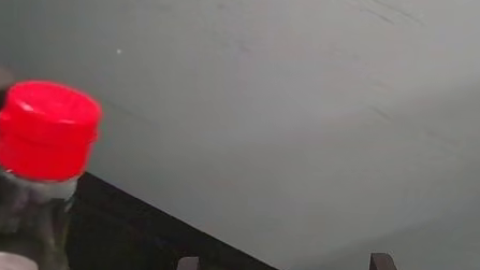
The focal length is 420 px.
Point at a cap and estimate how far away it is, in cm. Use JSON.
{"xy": [47, 122], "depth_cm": 13.2}
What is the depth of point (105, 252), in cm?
32.7
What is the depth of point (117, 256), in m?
0.329
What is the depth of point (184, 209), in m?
0.744
